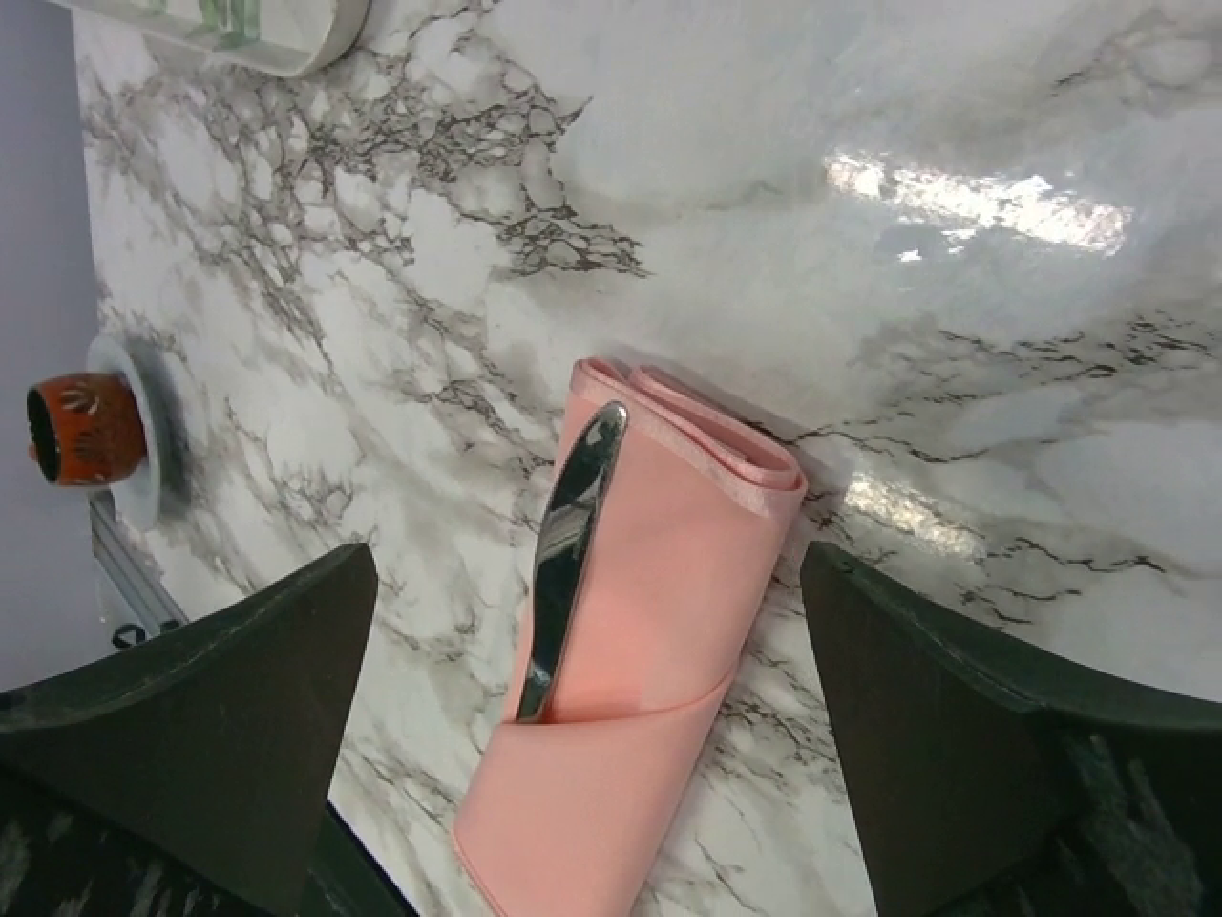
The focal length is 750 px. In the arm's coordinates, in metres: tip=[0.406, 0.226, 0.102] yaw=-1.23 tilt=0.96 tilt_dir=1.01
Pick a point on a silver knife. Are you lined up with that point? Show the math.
Silver knife: pixel (569, 516)
Spot straight below the gripper: (751, 505)
Error right in the picture: about -0.073 m
Error up in the picture: about -0.015 m
Picture right, in the arm's axes = (cos(yaw), sin(yaw)) = (cos(-1.23), sin(-1.23)) = (0.334, -0.942)
Picture up, in the arm's axes = (-sin(yaw), cos(yaw)) = (0.942, 0.334)
Move = error right * picture right + error up * picture up = -0.073 * (0.334, -0.942) + (-0.015) * (0.942, 0.334) = (-0.039, 0.064) m
Target = tip + move = (0.406, 0.226) + (-0.039, 0.064) = (0.367, 0.290) m
Distance to move = sqrt((-0.039)^2 + 0.064^2) = 0.075 m
Lined up (within 0.02 m)? 0.075 >= 0.02, so no
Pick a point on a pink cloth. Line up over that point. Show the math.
Pink cloth: pixel (575, 793)
Spot straight below the gripper: (751, 505)
Error right in the picture: about -0.073 m
Error up in the picture: about -0.117 m
Picture right, in the arm's axes = (cos(yaw), sin(yaw)) = (cos(-1.23), sin(-1.23)) = (0.334, -0.942)
Picture up, in the arm's axes = (-sin(yaw), cos(yaw)) = (0.942, 0.334)
Move = error right * picture right + error up * picture up = -0.073 * (0.334, -0.942) + (-0.117) * (0.942, 0.334) = (-0.135, 0.030) m
Target = tip + move = (0.406, 0.226) + (-0.135, 0.030) = (0.271, 0.256) m
Distance to move = sqrt((-0.135)^2 + 0.030^2) = 0.138 m
Lined up to begin with (within 0.02 m)? 0.138 >= 0.02, so no
